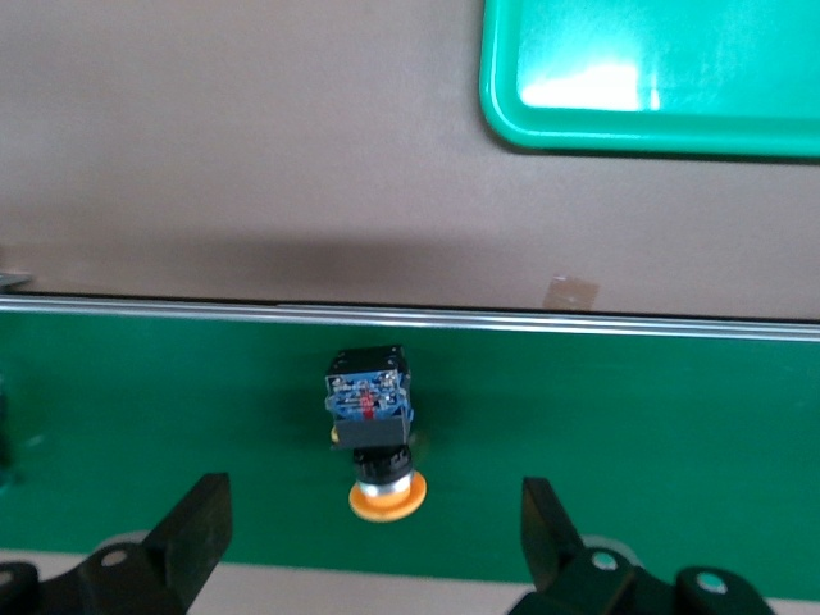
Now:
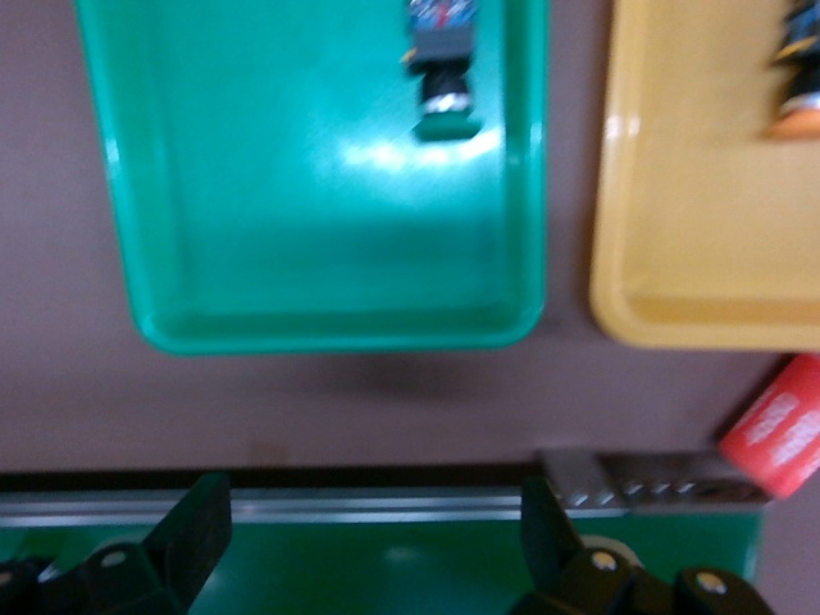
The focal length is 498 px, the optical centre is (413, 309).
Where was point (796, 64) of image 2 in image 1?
out of view
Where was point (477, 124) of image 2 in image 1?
out of view
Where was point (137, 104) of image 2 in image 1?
out of view
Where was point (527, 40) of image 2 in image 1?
out of view
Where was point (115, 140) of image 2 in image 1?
out of view
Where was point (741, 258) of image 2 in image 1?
out of view
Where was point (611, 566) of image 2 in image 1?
on the gripper
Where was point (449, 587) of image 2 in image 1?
out of view
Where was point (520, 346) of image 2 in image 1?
out of view
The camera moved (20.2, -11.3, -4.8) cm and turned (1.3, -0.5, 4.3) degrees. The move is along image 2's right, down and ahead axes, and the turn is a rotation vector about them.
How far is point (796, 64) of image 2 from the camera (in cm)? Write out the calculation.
Same point in image 1: out of view, so can't triangulate
Estimated depth ≈ 27.0 cm
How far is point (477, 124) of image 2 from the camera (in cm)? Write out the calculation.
Same point in image 1: out of view, so can't triangulate
Estimated depth ≈ 27.8 cm
